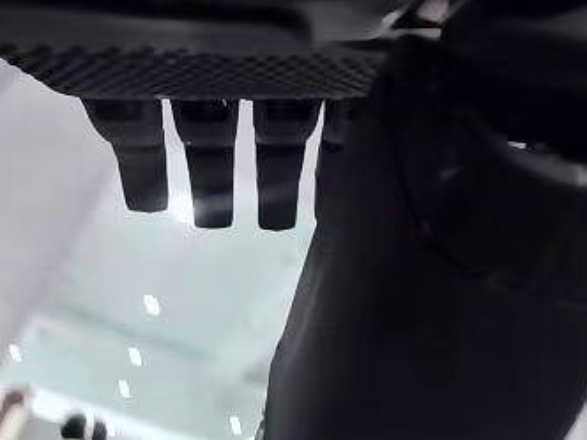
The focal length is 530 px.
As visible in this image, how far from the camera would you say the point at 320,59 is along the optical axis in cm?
6.5

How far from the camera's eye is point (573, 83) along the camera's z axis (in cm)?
5.1

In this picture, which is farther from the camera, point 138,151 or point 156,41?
point 138,151

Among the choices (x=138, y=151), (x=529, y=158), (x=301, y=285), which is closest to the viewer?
(x=529, y=158)

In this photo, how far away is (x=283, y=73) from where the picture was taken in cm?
7.0

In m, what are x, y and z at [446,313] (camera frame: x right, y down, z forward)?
(0.014, 0.009, 0.048)

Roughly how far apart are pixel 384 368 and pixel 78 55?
51 millimetres

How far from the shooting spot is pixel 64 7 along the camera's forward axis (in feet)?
0.179

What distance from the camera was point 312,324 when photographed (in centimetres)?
5.7

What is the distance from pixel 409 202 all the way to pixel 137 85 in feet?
0.152

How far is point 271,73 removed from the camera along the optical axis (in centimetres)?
7.0

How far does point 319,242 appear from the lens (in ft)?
0.193

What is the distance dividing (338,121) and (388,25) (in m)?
0.050

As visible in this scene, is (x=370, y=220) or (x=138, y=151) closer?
(x=370, y=220)

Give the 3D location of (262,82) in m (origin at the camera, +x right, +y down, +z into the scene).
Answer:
(-0.004, -0.018, 0.073)

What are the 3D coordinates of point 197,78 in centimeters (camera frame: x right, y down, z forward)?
(-1.3, -1.9, 7.3)

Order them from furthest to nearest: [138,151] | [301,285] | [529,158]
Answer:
[138,151] → [301,285] → [529,158]

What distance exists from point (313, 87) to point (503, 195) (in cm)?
3.9

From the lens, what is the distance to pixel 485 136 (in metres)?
0.044

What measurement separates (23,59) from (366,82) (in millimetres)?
43

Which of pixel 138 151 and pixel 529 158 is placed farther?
pixel 138 151

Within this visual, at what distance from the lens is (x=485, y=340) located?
0.161 ft
